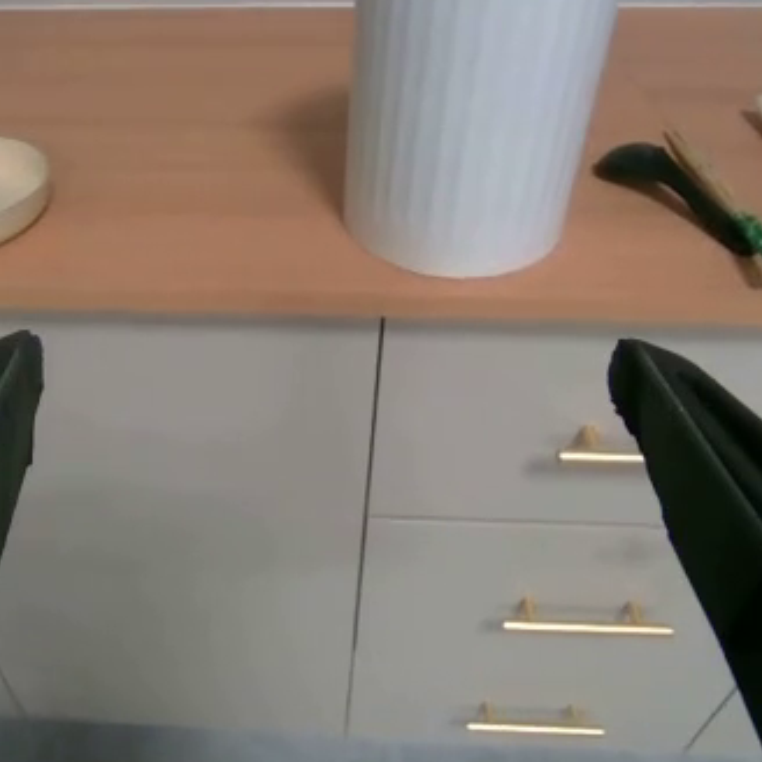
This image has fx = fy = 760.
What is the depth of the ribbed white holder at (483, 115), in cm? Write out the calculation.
Physical size ~ 12.4 cm
Opposite edges: (348, 108), (587, 122)
Size in pixels = sqrt((587 - 348)**2 + (122 - 108)**2) = 239 px
Depth = focal length * physical size / size in pixels = 760 * 12.4 / 239 = 39.4 cm
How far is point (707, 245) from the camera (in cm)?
45.9
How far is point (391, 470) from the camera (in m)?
0.546
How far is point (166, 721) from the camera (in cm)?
90.6
